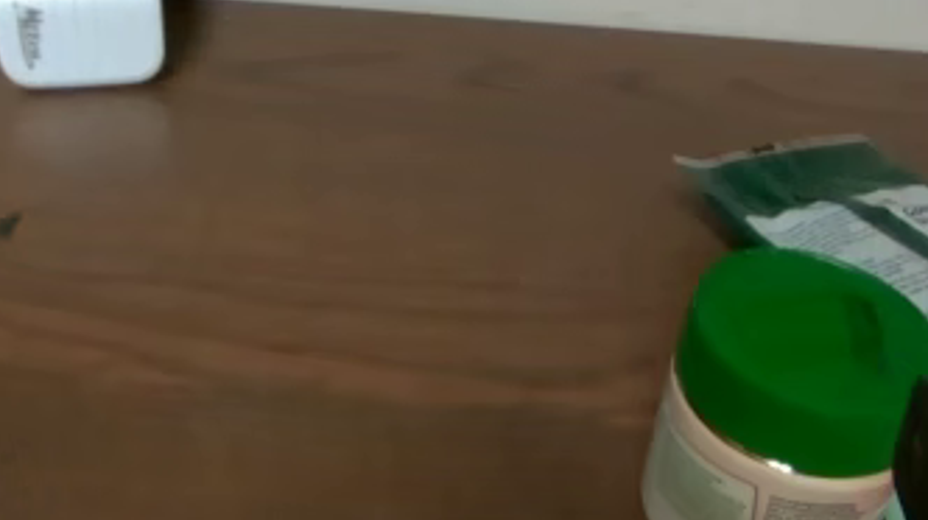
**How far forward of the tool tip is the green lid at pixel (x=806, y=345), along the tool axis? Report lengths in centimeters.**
12.0 cm

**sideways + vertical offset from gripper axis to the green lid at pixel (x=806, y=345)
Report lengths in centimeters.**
right by 9.9 cm and down by 7.6 cm

